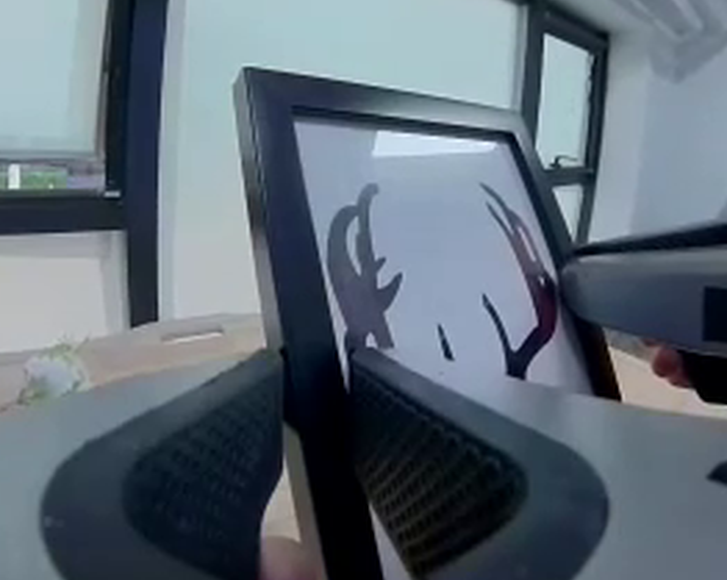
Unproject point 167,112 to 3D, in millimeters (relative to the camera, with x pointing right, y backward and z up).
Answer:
(-497, -918, 428)

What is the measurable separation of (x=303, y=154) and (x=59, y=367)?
49.2 cm

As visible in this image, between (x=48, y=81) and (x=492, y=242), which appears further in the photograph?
(x=48, y=81)

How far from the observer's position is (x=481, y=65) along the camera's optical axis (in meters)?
1.577

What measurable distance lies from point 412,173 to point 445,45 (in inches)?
61.68

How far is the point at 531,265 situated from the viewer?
0.169 metres

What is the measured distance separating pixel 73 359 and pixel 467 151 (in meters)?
0.538

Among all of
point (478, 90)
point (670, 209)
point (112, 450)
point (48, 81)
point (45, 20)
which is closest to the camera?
point (112, 450)

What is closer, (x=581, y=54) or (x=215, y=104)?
(x=215, y=104)

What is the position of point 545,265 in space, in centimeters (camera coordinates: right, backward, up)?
(7.5, -17.3, 0.8)

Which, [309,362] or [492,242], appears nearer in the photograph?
[309,362]

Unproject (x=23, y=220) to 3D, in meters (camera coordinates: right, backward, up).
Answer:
(-0.758, -0.767, 0.106)

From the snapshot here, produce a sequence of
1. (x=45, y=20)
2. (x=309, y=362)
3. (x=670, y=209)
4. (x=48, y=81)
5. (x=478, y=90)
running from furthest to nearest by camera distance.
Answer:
(x=670, y=209), (x=478, y=90), (x=48, y=81), (x=45, y=20), (x=309, y=362)

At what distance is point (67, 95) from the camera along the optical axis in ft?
2.847

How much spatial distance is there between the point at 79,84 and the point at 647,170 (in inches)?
118.58

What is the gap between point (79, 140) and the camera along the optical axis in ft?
3.099

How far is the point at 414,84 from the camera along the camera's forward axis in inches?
54.41

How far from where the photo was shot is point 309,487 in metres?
0.122

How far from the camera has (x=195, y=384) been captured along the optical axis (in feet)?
0.300

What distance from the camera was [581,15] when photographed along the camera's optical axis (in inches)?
71.89

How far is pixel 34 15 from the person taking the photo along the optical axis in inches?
27.53

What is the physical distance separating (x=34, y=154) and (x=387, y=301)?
1204 mm

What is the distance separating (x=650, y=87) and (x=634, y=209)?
0.761 m
